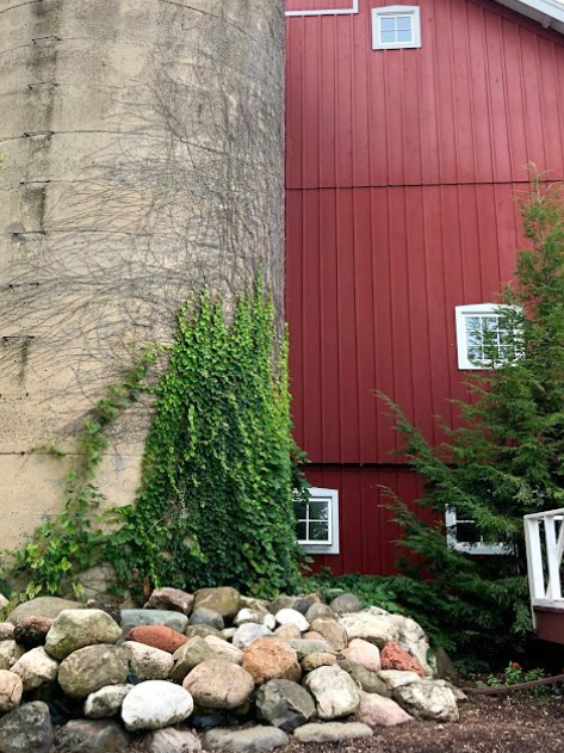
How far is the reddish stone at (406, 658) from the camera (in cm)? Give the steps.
Edge pixels: (380, 662), (426, 670)
Actual size ≈ 35.4 cm
Apparent size = √((426 − 380)² + (670 − 662)²) = 47 px
Focal length ≈ 950 px
Distance from the camera = focal length × actual size / apparent size = 950 × 35.4 / 47 = 715.5 cm
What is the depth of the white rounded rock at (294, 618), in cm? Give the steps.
Edge pixels: (275, 614), (309, 624)
Actual size ≈ 27.3 cm
Apparent size = √((309 − 275)² + (624 − 614)²) = 35 px
Distance from the camera = focal length × actual size / apparent size = 950 × 27.3 / 35 = 741.0 cm
